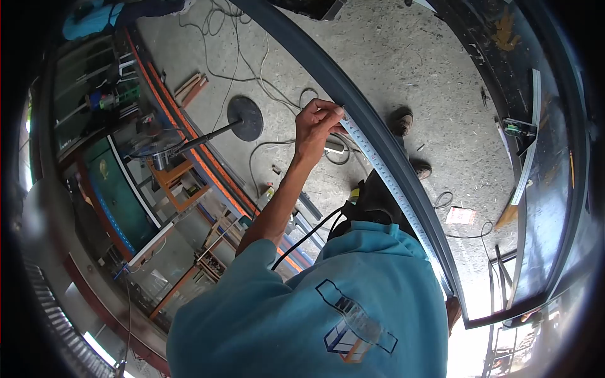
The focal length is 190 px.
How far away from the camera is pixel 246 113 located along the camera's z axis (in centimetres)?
136.2

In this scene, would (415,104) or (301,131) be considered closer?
(301,131)

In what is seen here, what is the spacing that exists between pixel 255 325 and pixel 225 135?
1958mm

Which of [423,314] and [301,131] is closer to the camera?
[423,314]

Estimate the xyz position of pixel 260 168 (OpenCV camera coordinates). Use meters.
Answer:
(-0.421, -0.152, 1.658)

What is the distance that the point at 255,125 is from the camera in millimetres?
1394

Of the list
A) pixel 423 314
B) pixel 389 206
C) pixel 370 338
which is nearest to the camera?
pixel 370 338

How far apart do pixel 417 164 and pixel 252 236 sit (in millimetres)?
1041

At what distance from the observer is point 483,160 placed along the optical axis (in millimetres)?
809

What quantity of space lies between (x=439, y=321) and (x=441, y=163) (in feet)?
3.454

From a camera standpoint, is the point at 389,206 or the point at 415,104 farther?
the point at 415,104

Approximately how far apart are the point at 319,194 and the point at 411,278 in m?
1.306

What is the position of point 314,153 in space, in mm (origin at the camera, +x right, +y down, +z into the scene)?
(10, -53, 316)

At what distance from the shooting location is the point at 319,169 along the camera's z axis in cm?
141.4

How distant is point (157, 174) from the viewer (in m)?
1.626

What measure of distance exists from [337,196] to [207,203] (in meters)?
2.087

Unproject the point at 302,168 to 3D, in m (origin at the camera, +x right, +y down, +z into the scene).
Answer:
(-0.011, -0.030, 0.328)

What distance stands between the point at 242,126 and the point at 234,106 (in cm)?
17.8

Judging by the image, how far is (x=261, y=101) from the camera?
1.285 m

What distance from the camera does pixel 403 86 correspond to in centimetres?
85.9

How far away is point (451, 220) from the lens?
43.94 inches

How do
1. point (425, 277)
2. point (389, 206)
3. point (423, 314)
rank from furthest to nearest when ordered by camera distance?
point (389, 206) > point (425, 277) > point (423, 314)

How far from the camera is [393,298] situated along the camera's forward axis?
21.1 cm
